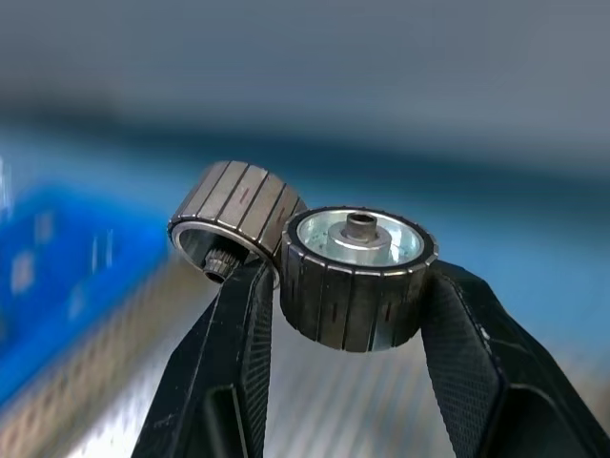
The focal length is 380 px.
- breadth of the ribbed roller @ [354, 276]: 1.2in
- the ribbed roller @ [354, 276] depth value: 3.0in
